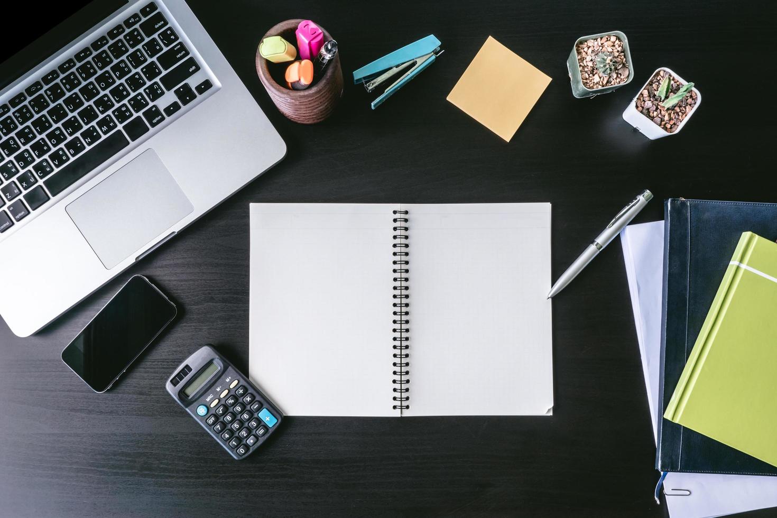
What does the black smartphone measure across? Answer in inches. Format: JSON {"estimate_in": 2.2}
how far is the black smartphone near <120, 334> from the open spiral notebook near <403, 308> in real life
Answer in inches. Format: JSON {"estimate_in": 11.0}
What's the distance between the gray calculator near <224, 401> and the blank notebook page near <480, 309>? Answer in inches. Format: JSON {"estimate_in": 10.6}
